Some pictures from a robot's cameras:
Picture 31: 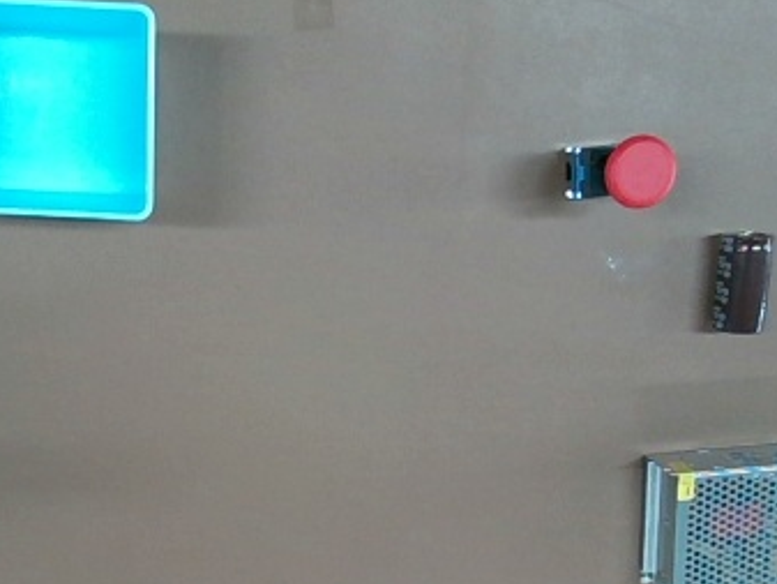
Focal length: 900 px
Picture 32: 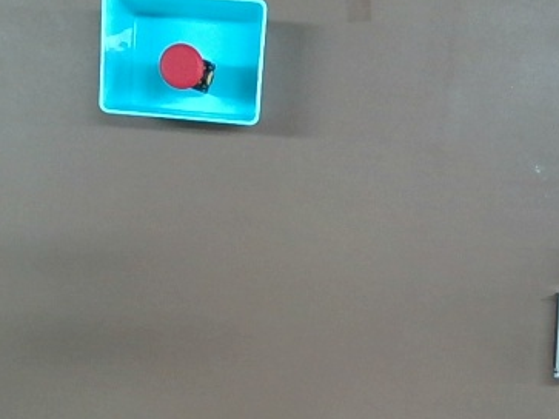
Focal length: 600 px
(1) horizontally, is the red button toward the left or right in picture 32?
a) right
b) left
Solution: b
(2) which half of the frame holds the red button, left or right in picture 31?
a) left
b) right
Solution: b
